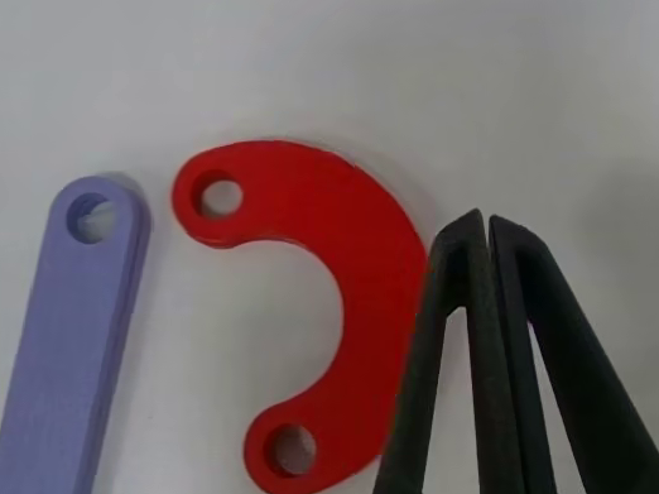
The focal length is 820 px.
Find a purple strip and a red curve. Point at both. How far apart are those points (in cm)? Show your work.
Purple strip: pixel (58, 403), depth ≈ 15.5 cm
Red curve: pixel (379, 301), depth ≈ 15.4 cm
Gap in the image plane ≈ 6.4 cm
Depth gap = 15.5 - 15.4 = 0.1 cm
Total distance = √(gap in the image plane² + depth gap²) = √(6.4² + 0.1²) = 6.4 cm
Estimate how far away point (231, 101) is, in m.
0.172
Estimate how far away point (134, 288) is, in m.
0.164
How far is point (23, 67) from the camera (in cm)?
17.8
